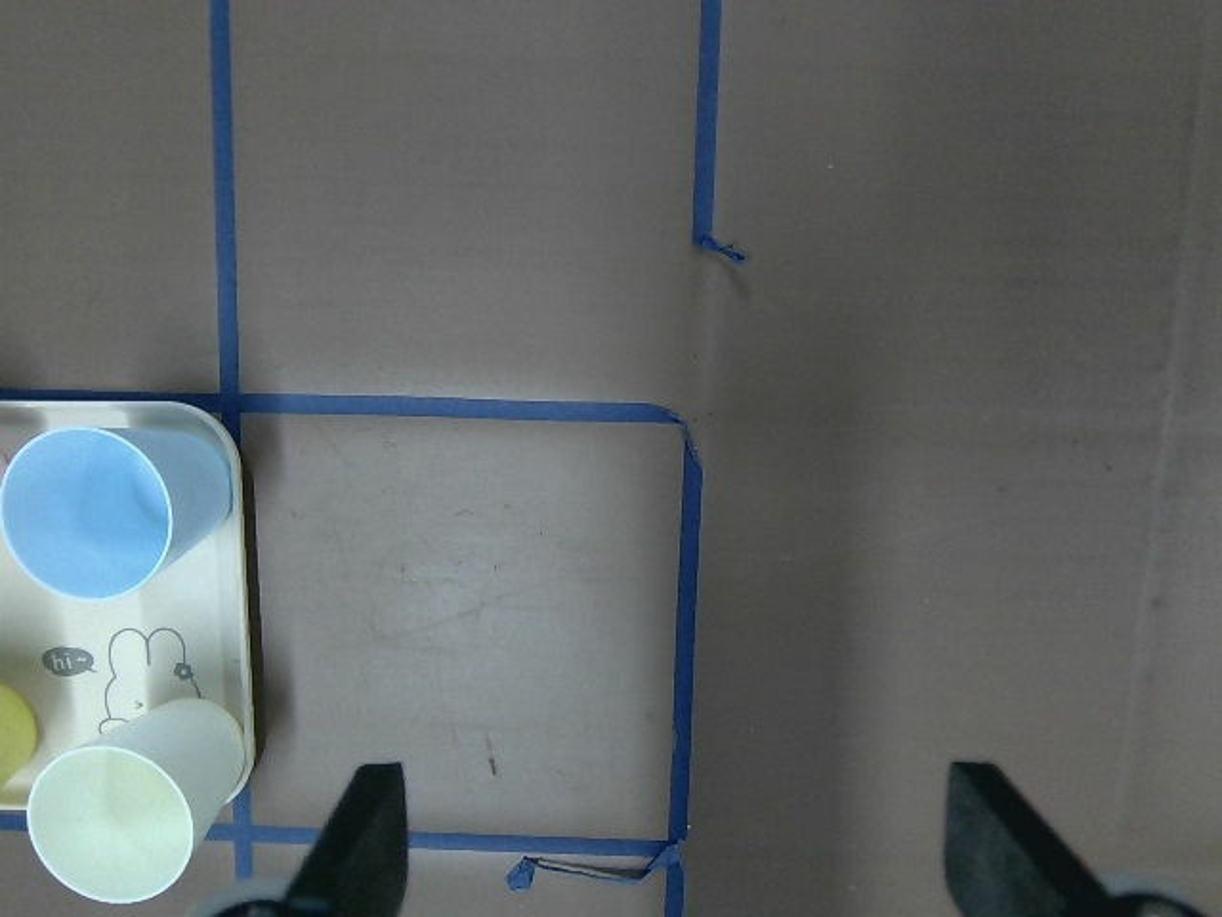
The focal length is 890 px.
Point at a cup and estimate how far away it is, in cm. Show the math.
Pixel: (121, 812)
Endpoints: (110, 733), (179, 875)
Size in the image = √((179 - 110)² + (875 - 733)²) = 158 px
Physical size ≈ 7.4 cm
Depth = focal length × physical size / size in the image = 890 × 7.4 / 158 = 41.7 cm
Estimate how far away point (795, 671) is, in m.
0.471
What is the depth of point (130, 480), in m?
0.458
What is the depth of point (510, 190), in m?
0.440
